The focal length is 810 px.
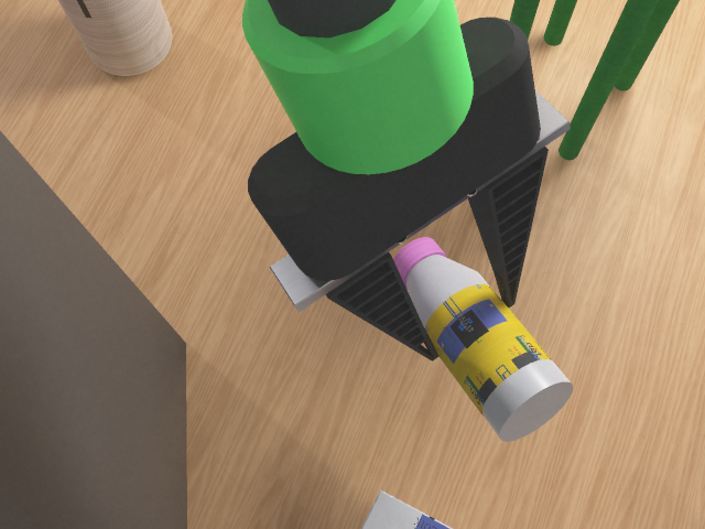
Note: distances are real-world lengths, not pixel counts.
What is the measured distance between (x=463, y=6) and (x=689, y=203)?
0.821ft

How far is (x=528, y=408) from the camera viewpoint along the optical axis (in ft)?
1.291

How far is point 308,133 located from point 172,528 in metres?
0.341

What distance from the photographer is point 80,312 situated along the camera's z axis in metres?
0.374

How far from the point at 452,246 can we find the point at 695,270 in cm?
18.6

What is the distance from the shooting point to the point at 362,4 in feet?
0.728

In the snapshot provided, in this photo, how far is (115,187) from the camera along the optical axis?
641mm

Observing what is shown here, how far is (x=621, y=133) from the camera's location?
0.648 metres

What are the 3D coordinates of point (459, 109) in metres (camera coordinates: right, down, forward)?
(0.035, -0.050, 0.261)

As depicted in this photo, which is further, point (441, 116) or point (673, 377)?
point (673, 377)

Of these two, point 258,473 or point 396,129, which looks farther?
point 258,473

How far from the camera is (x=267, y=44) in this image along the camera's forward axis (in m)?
0.235

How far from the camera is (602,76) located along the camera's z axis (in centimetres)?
53.2

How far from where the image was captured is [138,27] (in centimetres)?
62.0

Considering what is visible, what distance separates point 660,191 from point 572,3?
16.2 centimetres

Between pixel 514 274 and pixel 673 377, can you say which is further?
pixel 673 377

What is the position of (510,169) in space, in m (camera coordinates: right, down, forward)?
(0.064, -0.039, 0.328)

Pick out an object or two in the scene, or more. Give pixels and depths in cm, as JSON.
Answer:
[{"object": "bottle", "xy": [483, 342], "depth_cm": 40.6}]
